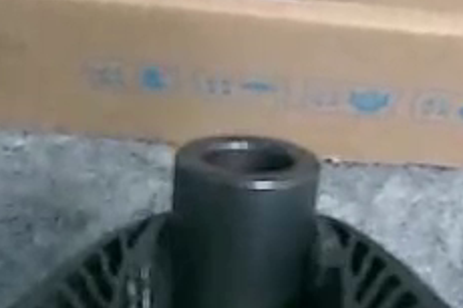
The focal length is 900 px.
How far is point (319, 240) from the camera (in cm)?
12.1
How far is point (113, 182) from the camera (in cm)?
20.0
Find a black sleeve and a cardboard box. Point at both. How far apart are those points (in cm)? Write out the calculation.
Black sleeve: at (238, 250), depth ≈ 11.4 cm
Cardboard box: at (304, 97), depth ≈ 18.6 cm
Gap in the image plane ≈ 1.9 cm
Depth gap = 18.6 - 11.4 = 7.2 cm
Distance = √(gap in the image plane² + depth gap²) = √(1.9² + 7.2²) = 7.4 cm
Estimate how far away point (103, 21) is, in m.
0.17
